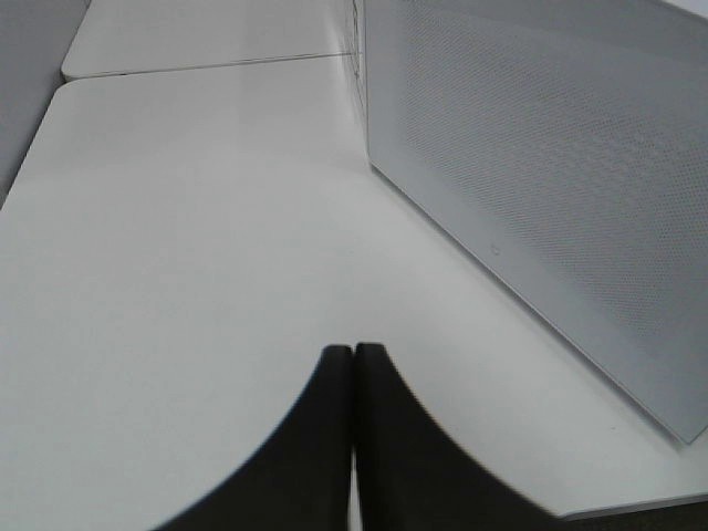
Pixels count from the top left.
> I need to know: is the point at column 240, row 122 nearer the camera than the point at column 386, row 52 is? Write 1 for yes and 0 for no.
0
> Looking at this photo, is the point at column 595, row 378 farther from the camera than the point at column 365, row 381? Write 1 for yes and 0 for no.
1
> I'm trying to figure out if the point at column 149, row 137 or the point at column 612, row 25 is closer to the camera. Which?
The point at column 612, row 25.
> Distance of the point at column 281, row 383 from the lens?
Approx. 398 mm.
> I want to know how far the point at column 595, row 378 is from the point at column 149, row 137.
Approx. 496 mm.
